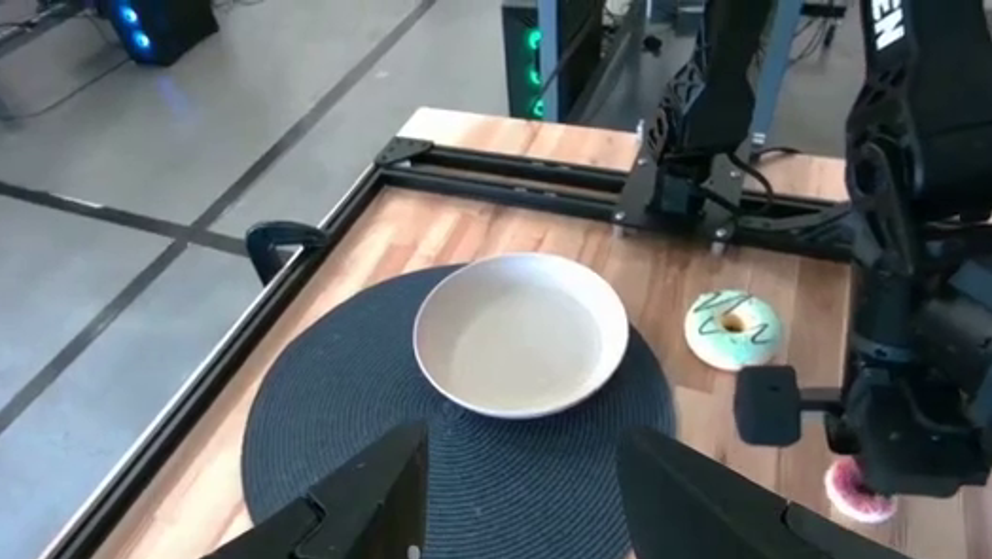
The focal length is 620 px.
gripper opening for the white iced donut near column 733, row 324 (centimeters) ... 8.4
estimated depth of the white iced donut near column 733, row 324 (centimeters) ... 56.5
